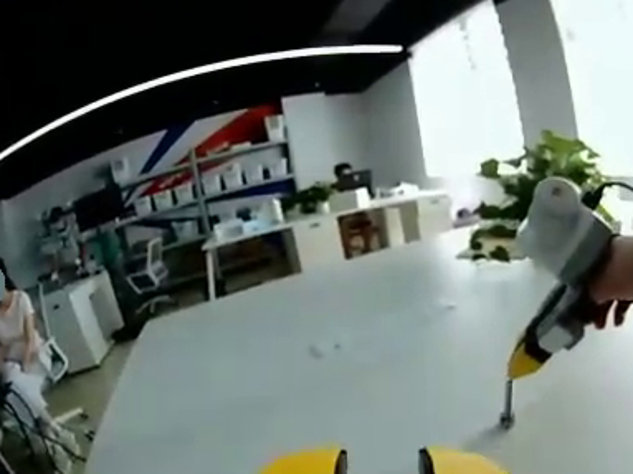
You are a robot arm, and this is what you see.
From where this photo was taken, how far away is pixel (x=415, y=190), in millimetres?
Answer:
3770 mm
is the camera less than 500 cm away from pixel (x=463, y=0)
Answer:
Yes
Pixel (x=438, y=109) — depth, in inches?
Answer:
157.3 in
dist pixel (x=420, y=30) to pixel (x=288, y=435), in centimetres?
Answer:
467.4 cm
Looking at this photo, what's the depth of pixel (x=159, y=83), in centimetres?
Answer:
374.5 cm
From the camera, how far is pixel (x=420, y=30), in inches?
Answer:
149.4 in
